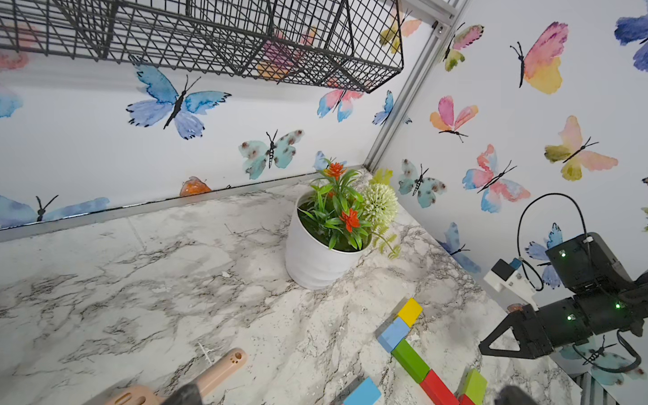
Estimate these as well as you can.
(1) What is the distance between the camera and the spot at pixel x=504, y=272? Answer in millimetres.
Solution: Looks like 461 millimetres.
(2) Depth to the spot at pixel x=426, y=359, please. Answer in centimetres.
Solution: Around 48.8 centimetres.
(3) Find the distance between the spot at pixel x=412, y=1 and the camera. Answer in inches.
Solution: The spot at pixel x=412, y=1 sits about 23.0 inches away.
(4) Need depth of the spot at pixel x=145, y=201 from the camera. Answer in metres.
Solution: 0.525 metres, roughly.
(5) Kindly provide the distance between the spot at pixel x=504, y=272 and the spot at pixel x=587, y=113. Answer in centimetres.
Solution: I'd say 37.8 centimetres.
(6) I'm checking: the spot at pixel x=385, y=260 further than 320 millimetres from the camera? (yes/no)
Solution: yes
